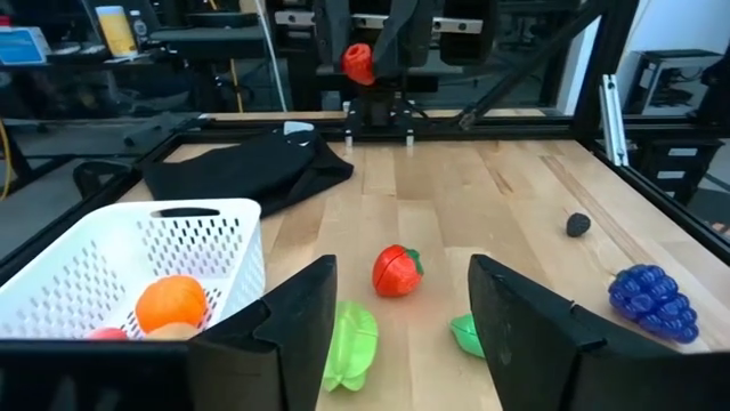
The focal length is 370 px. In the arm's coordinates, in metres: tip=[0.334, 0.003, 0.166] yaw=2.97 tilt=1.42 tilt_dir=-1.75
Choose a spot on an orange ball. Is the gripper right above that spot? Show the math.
Orange ball: pixel (171, 303)
Spot straight below the gripper: below the picture
Error right in the picture: about -0.164 m
Error up in the picture: about 0.128 m
Picture right, in the arm's axes = (cos(yaw), sin(yaw)) = (cos(2.97), sin(2.97)) = (-0.985, 0.171)
Picture up, in the arm's axes = (-sin(yaw), cos(yaw)) = (-0.171, -0.985)
Move = error right * picture right + error up * picture up = -0.164 * (-0.985, 0.171) + 0.128 * (-0.171, -0.985) = (0.140, -0.154) m
New position = tip + move = (0.334, 0.003) + (0.140, -0.154) = (0.474, -0.151) m
Distance to move = sqrt(0.140^2 + (-0.154)^2) = 0.208 m
Lined up (within 0.02 m)? 0.208 >= 0.02, so no
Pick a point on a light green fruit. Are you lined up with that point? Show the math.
Light green fruit: pixel (354, 346)
Spot straight below the gripper: below the picture
Error right in the picture: about -0.022 m
Error up in the picture: about 0.090 m
Picture right, in the arm's axes = (cos(yaw), sin(yaw)) = (cos(2.97), sin(2.97)) = (-0.985, 0.171)
Picture up, in the arm's axes = (-sin(yaw), cos(yaw)) = (-0.171, -0.985)
Move = error right * picture right + error up * picture up = -0.022 * (-0.985, 0.171) + 0.090 * (-0.171, -0.985) = (0.006, -0.092) m
New position = tip + move = (0.334, 0.003) + (0.006, -0.092) = (0.340, -0.089) m
Distance to move = sqrt(0.006^2 + (-0.092)^2) = 0.092 m
Lined up (within 0.02 m)? 0.092 >= 0.02, so no
